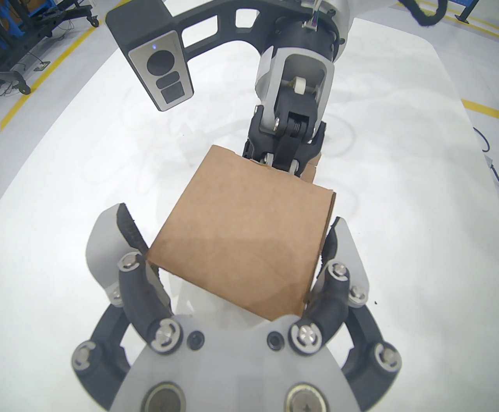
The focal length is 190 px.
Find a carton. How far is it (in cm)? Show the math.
Location: (242, 237)
Edge pixels: (174, 206), (317, 261)
Size in the image = √((317 − 174)² + (261 − 206)²) = 153 px
Actual size ≈ 8.0 cm
Depth = focal length × actual size / size in the image = 190 × 8.0 / 153 = 9.9 cm
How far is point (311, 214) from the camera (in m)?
0.10
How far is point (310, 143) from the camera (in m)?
0.12
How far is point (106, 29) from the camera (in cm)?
154.4
